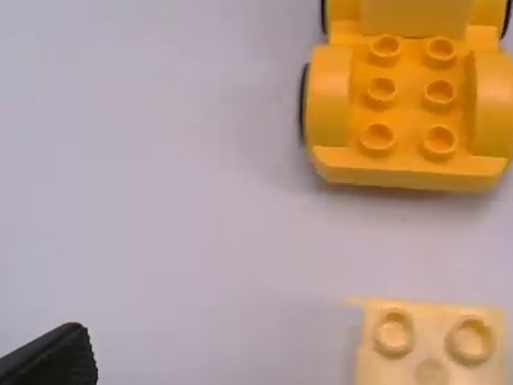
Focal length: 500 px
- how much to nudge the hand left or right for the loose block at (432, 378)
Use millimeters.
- right: 21 millimeters
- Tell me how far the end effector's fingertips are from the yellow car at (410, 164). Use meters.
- approximately 0.054 meters
